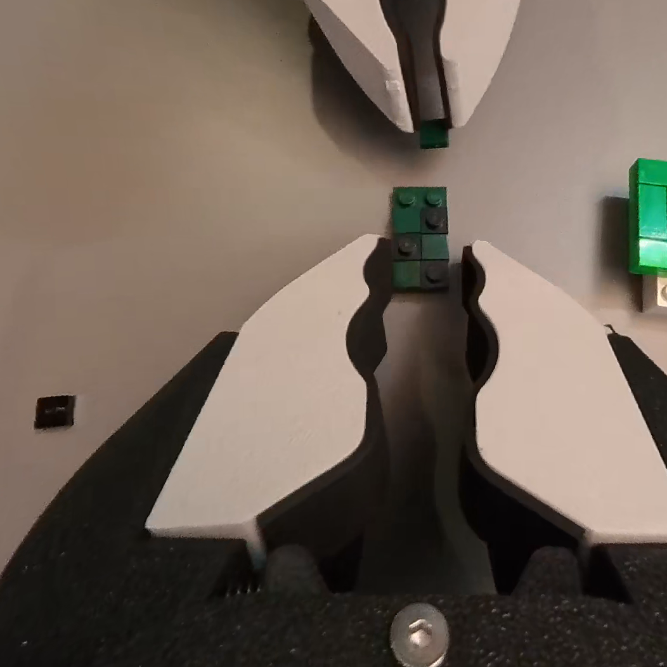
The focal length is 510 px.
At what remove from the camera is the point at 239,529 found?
0.224 ft

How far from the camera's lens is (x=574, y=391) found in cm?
7.8

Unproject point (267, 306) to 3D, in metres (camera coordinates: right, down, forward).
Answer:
(-0.011, -0.006, 0.104)

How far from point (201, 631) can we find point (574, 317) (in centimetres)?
7.5

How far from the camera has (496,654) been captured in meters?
0.049

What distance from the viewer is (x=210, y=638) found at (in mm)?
55

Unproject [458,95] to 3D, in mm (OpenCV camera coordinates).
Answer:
(33, -62, 122)

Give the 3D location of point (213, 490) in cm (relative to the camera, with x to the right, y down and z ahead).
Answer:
(-1.4, 2.0, 7.3)

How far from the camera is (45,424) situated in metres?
0.153

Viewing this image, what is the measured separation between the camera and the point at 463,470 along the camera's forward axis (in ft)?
0.255

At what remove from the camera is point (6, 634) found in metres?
0.063

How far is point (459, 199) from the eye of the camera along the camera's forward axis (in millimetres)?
147

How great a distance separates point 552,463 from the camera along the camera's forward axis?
68 mm
